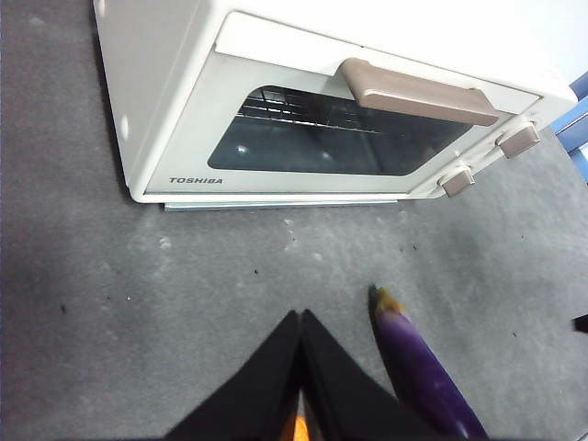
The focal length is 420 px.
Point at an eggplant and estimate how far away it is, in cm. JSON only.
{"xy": [425, 388], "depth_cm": 35.7}
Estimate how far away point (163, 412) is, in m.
0.275
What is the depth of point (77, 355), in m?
0.265
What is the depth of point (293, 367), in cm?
10.0
